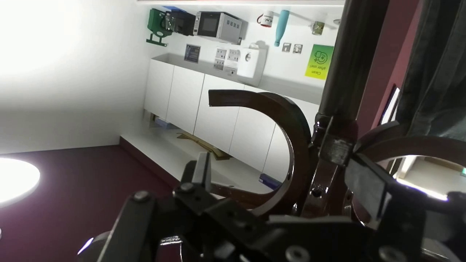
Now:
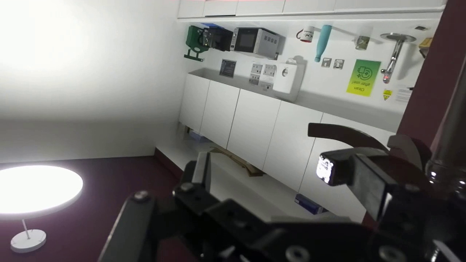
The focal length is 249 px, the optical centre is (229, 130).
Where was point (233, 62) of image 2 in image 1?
[198, 47]
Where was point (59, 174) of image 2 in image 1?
[12, 166]
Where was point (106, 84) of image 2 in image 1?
[61, 70]
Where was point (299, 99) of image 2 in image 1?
[262, 83]
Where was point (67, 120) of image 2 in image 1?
[19, 110]
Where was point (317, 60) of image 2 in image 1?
[276, 45]
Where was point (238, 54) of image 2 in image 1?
[202, 39]
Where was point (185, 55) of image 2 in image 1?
[147, 40]
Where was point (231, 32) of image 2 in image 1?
[194, 16]
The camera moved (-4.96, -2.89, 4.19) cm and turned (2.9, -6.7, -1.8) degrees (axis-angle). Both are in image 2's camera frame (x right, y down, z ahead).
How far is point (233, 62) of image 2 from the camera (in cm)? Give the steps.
Same point in image 1: (198, 47)
Lens distortion: small
Without the rotation = (198, 47) rotated by (-2.9, 6.7, 1.8) degrees = (230, 61)
Disparity in x = 230 − 233 = -3 px, too small to triangulate
Estimated depth ≈ 329.8 cm
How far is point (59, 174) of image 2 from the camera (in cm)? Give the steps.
Same point in image 1: (12, 166)
Lens distortion: small
Without the rotation = (12, 166) rotated by (-2.9, 6.7, 1.8) degrees = (56, 169)
Disparity in y = 169 − 174 = -5 px, too small to triangulate
Estimated depth ≈ 191.7 cm
